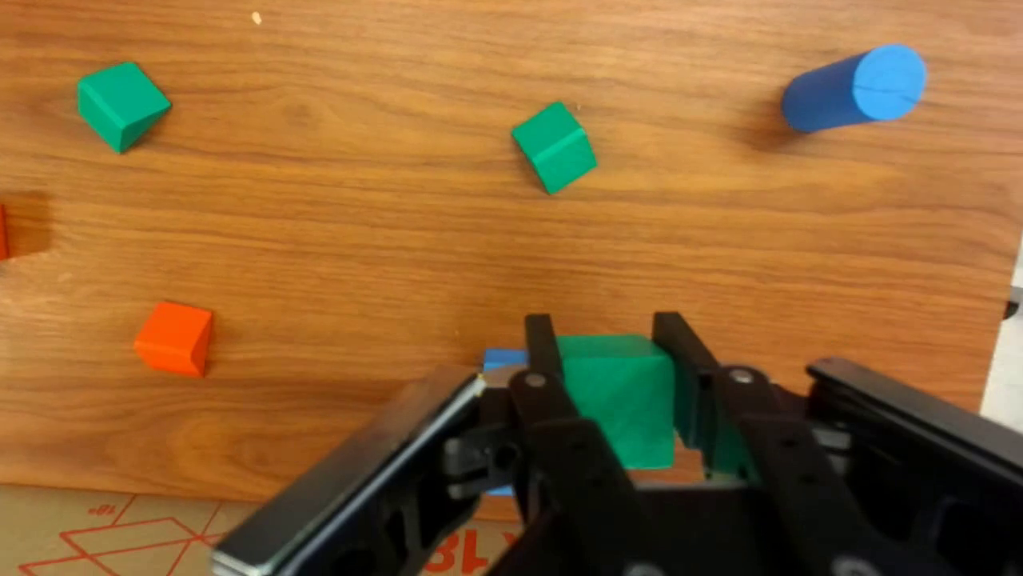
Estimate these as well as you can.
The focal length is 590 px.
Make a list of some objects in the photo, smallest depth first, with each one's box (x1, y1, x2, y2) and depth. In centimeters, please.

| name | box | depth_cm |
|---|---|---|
| blue cylinder | [782, 45, 926, 132] | 24.3 |
| orange cube | [134, 302, 213, 378] | 31.3 |
| blue block | [483, 349, 527, 372] | 31.9 |
| cardboard box | [0, 486, 519, 576] | 33.4 |

